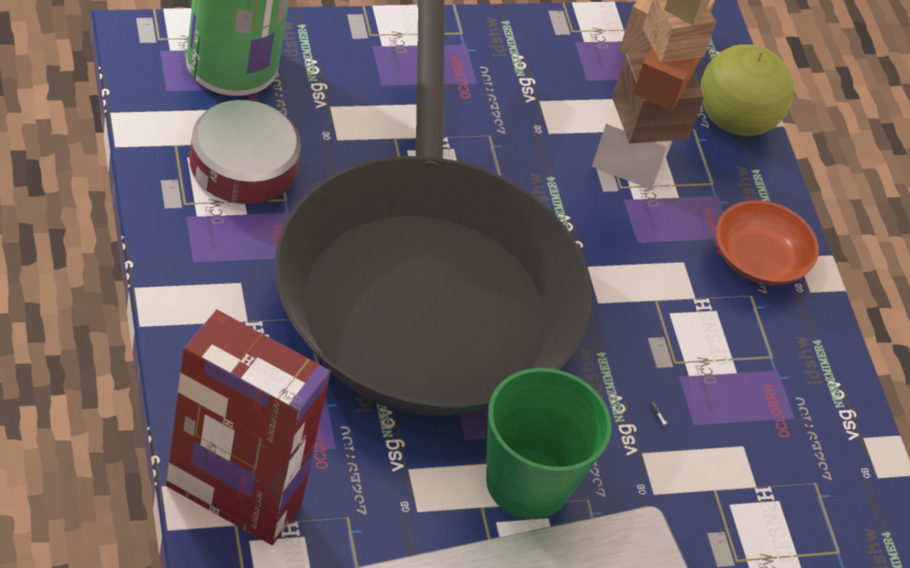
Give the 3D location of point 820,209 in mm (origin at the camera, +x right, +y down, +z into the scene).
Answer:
(481, -99, 2976)

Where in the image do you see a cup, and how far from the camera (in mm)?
(544, 435), 1640 mm

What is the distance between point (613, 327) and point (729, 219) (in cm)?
14.8

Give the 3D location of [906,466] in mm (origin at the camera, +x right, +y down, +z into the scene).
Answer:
(341, 138, 1706)

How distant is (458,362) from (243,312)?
0.165 metres

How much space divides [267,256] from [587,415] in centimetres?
29.1

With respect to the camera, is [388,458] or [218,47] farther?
[218,47]

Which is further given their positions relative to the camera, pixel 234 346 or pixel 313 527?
pixel 313 527

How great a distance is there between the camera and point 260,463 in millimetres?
1504

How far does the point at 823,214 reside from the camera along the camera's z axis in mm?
2970

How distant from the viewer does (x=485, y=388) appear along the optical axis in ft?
5.511

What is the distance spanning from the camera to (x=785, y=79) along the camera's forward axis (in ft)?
6.097

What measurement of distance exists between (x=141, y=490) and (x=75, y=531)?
90mm

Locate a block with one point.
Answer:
[677, 33]

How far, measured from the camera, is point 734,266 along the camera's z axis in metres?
1.775

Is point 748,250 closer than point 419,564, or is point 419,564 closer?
point 419,564

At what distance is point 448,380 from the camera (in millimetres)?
1678

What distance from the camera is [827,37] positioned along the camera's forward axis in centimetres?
318.9

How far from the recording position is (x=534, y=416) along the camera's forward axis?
1629 millimetres
